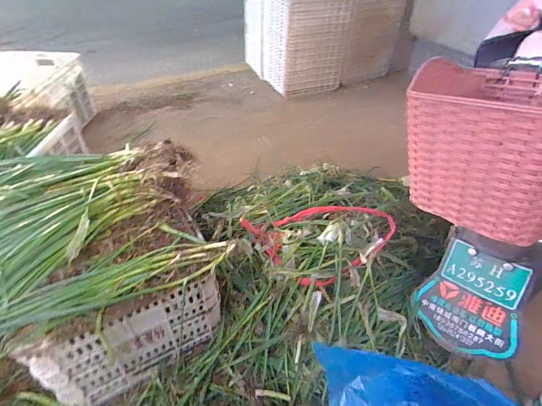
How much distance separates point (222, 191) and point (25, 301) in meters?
0.761

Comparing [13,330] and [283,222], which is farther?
[283,222]

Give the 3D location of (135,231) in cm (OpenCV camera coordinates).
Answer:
(-32.2, 6.7, 81.2)

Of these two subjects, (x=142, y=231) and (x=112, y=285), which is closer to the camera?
(x=112, y=285)

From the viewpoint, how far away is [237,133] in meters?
1.634

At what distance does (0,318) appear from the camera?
661mm

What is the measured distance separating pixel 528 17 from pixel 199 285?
0.989 metres

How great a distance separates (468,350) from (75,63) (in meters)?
1.740

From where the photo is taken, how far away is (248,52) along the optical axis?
1.800 m

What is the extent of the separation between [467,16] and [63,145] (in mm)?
1360

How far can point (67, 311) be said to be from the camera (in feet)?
2.200

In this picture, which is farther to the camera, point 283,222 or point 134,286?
point 283,222

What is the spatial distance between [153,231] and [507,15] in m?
1.054

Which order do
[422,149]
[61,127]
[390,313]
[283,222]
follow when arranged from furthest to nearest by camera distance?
[61,127], [283,222], [390,313], [422,149]

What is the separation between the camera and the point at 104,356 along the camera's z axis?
753 millimetres

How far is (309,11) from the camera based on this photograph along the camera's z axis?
1.371 meters

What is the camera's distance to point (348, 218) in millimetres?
872

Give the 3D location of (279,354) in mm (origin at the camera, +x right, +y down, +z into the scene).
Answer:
(21, 383, 857)

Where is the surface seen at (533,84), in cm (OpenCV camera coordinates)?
(41.3, -18.7, 53.4)

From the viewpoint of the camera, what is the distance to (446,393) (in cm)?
43.3

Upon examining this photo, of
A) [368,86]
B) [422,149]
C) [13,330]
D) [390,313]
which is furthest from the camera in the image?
[368,86]

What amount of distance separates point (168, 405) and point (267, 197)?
0.593 metres

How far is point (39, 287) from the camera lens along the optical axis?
70.4 cm
